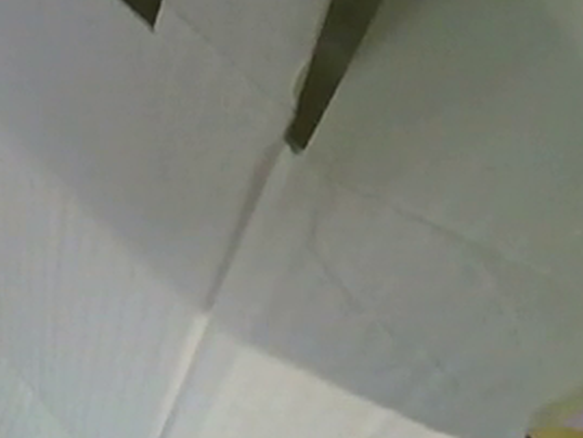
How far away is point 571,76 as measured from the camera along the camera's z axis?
7.9cm

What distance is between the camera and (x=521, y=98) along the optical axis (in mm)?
83

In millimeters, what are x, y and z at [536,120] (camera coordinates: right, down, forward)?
(24, -10, 83)

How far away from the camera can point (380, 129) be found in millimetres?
94

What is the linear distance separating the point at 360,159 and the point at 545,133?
2.2 centimetres

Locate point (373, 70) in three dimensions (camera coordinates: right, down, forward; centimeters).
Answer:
(0.9, -1.6, 9.0)

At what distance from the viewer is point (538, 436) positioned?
91mm

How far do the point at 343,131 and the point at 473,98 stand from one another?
0.02 metres

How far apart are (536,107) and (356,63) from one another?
20mm

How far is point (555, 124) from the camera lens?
0.270 feet

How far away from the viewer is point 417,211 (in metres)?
0.10

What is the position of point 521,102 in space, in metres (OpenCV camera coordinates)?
(0.022, -0.011, 0.083)

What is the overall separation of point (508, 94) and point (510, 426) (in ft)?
0.16

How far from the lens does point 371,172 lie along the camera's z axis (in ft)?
0.32

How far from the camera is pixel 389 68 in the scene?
0.292 ft

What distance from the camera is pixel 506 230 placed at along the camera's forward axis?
0.09m
